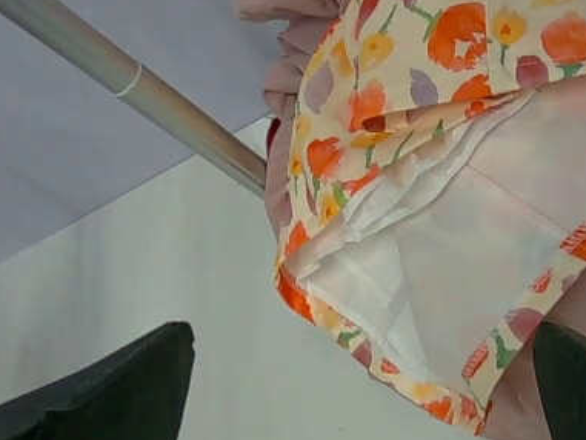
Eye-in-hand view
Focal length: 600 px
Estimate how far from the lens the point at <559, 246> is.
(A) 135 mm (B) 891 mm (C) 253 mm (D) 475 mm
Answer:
C
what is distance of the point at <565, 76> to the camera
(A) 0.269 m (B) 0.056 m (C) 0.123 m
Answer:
A
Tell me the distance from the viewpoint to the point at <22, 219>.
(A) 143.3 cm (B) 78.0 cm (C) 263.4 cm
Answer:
B
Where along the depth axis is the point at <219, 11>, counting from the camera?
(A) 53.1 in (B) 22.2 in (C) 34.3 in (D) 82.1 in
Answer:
B
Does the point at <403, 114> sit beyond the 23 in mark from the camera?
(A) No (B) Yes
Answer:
A
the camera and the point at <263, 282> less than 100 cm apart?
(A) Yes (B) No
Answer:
A
